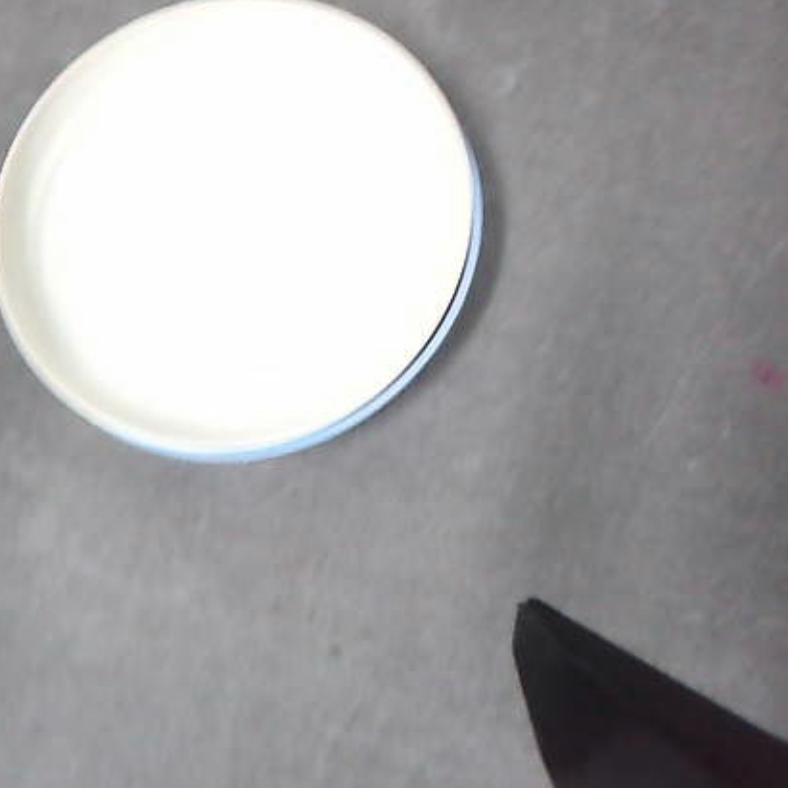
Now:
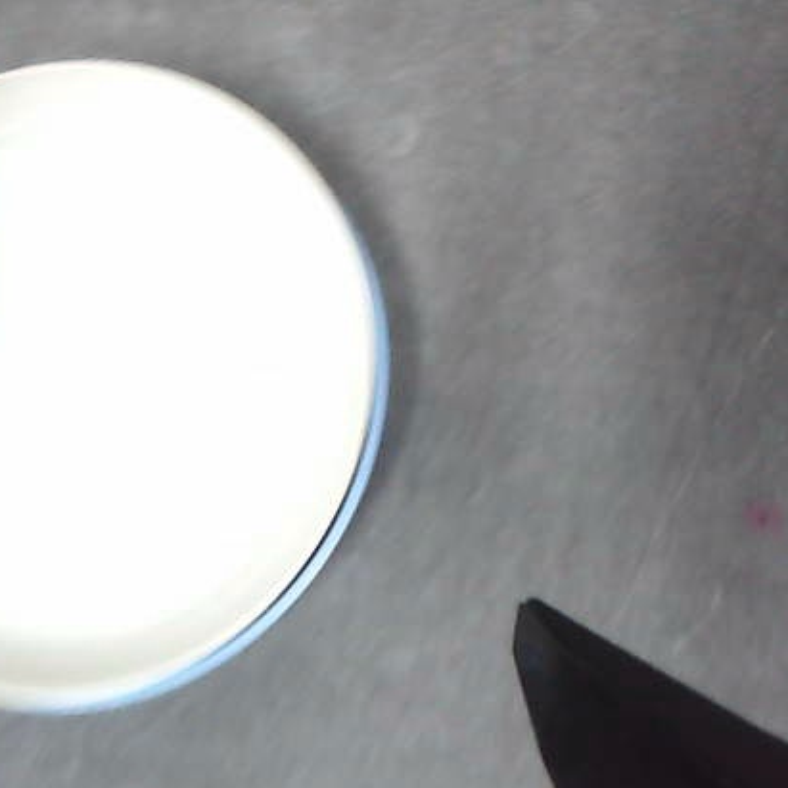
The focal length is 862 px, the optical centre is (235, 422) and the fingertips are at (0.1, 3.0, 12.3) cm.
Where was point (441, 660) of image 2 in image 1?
[502, 465]
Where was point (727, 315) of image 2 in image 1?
[750, 226]
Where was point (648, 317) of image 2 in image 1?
[688, 224]
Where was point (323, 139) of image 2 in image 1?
[442, 78]
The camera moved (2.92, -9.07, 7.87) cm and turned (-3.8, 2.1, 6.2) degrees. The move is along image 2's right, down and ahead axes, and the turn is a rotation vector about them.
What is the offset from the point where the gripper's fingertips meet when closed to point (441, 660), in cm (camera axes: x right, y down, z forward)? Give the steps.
Same point in image 1: (502, 465)
Lens distortion: small
Corrected for the turn = (502, 465) rotated by (3.8, -2.1, -6.2) degrees = (468, 381)
Shift in y = 381 − 660 = -279 px
Pixels from centre = 381 − 422 = -41 px
Depth = (focal length × move down − pixels from centre × move ahead) / shift = (862 × (-9.07) − (-41) × 7.87) / (-279) = (-7818.34 − (-322.67)) / (-279) = -7495.67 / (-279) = 26.9 cm
Right of the camera = (x − centre x) × depth / focal length = (441 − 235) × 26.9 / 862 = 6.4 cm
Down from the camera = (y − centre y) × depth / focal length = (660 − 422) × 26.9 / 862 = 7.4 cm
Offset = (right, down, depth) − fingertips = (6.4, 7.4, 26.9) − (0.1, 3.0, 12.3) = (6.3, 4.4, 14.6) cm
Between the fingers? no
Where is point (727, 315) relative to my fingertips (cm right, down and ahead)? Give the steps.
Same point in image 1: (750, 226)
Lens distortion: small
Corrected for the turn = (750, 226) rotated by (3.8, -2.1, -6.2) degrees = (691, 116)
Shift in y = 116 − 315 = -199 px
Pixels from centre = 116 − 422 = -306 px
Depth = (focal length × move down − pixels from centre × move ahead) / shift = (862 × (-9.07) − (-306) × 7.87) / (-199) = (-7818.34 − (-2408.22)) / (-199) = -5410.12 / (-199) = 27.2 cm
Right of the camera = (x − centre x) × depth / focal length = (727 − 235) × 27.2 / 862 = 15.5 cm
Down from the camera = (y − centre y) × depth / focal length = (315 − 422) × 27.2 / 862 = -3.4 cm
Offset = (right, down, depth) − fingertips = (15.5, -3.4, 27.2) − (0.1, 3.0, 12.3) = (15.4, -6.4, 14.9) cm
Between the fingers? no
